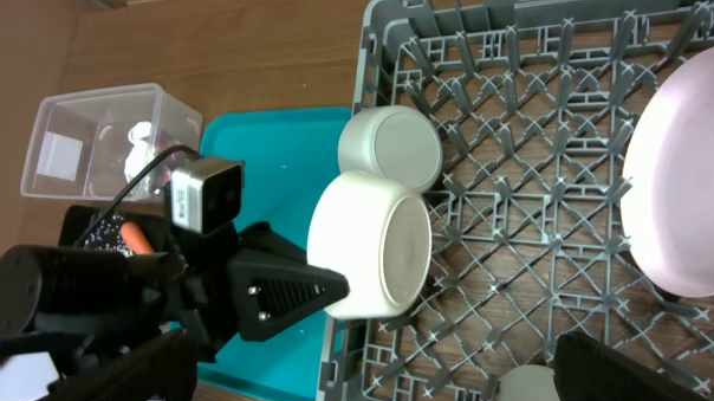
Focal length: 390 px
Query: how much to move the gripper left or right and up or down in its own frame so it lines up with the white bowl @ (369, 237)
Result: 0.004 meters left and 0.047 meters down.
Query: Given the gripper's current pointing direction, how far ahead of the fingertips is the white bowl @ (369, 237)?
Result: 0.144 meters.
